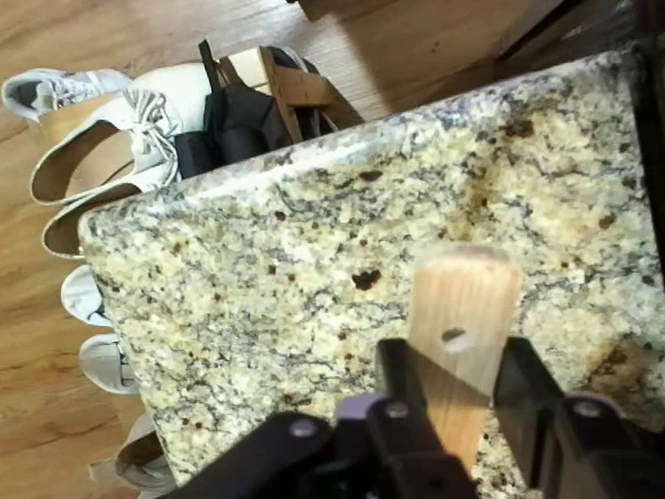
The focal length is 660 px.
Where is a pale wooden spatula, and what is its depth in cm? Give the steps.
Location: (468, 279)
Opposite edges: (407, 339), (498, 363)
Size in pixels = √((498 − 407)² + (363 − 339)²) = 94 px
Actual size ≈ 2.3 cm
Distance = focal length × actual size / size in pixels = 660 × 2.3 / 94 = 16.1 cm
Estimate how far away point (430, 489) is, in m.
0.096
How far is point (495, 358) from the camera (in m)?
0.161
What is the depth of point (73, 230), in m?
0.731
